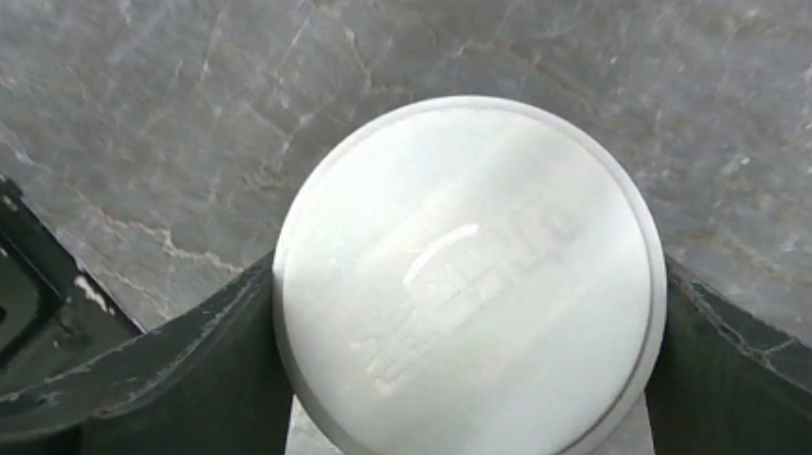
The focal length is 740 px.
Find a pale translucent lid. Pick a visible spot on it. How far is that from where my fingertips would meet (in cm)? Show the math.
Where the fingertips would meet: at (470, 274), depth ~ 14.9 cm
Pale translucent lid: at (469, 259), depth ~ 11.7 cm
Forward = object depth - fingertip depth = 11.7 - 14.9 = -3.2 cm
Right of the fingertips ~ 0.0 cm
Down from the fingertips ~ -0.6 cm
Distance = sqrt(forward**2 + right**2 + down**2) = sqrt((-3.2)**2 + 0.0**2 + (-0.6)**2) = 3.3 cm
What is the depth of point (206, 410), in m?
0.091
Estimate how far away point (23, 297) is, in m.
0.239
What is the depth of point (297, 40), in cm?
27.0
